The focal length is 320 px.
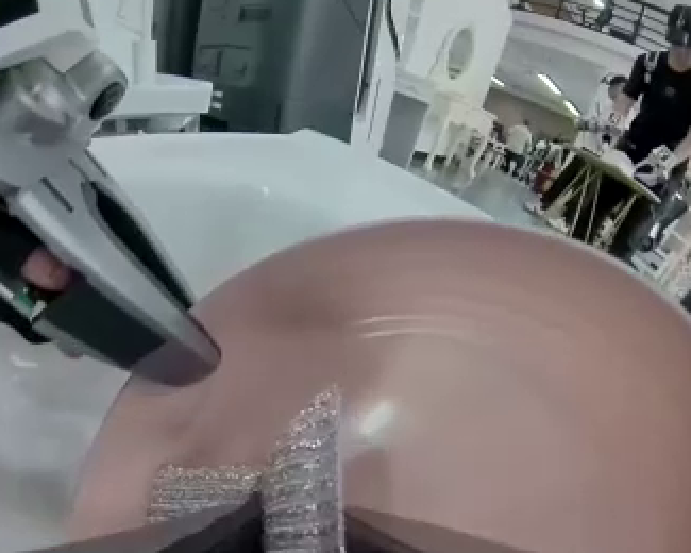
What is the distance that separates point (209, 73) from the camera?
978 mm

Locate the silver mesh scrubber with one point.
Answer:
[307,498]

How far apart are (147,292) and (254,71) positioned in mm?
1026

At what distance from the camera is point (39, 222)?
0.074 metres

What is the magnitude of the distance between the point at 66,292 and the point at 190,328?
0.049 meters

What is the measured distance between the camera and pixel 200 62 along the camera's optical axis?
998mm

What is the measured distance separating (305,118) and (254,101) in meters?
0.165

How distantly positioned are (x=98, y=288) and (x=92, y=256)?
1.1cm

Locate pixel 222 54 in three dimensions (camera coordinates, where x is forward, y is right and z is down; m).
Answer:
(0.915, -0.360, -0.727)

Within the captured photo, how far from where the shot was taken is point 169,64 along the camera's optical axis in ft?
3.862

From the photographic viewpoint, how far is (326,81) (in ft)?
3.220

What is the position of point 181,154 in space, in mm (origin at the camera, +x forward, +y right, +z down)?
(230, -123, -100)

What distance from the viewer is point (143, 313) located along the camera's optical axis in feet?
0.329

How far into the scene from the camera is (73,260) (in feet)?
0.271

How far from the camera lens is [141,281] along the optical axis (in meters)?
0.103
